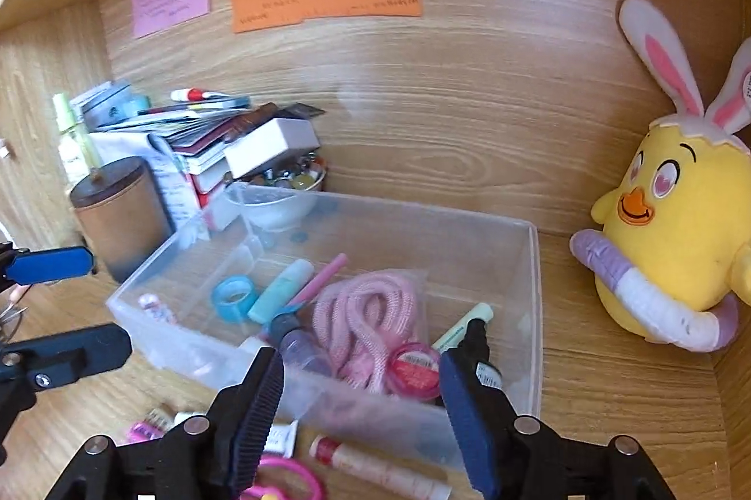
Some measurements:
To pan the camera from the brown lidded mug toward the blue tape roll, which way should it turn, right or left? right
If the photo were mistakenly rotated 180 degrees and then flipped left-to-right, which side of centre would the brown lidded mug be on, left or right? left
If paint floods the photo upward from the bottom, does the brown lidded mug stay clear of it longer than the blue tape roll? yes
